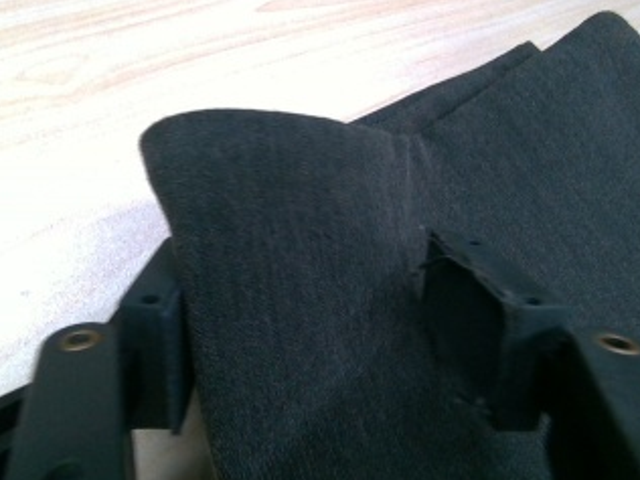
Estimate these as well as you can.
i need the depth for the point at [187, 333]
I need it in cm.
7.9 cm
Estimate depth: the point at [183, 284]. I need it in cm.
8.1 cm
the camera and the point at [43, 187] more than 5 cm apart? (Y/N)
Y
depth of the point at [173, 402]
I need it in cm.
7.3 cm
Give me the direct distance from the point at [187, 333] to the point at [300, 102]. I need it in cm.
9.5 cm
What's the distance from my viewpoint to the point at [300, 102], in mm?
148 mm
